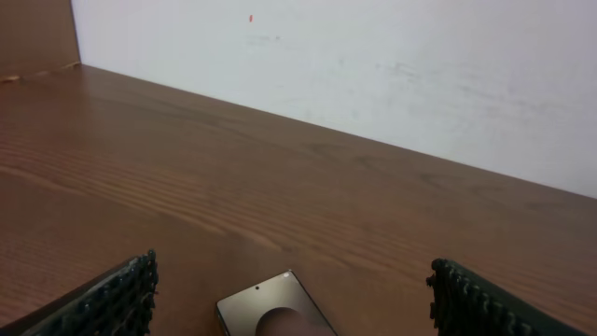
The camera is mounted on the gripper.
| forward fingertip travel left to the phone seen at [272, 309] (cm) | 10.4 |
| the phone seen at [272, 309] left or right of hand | left |
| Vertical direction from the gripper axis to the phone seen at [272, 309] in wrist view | down |
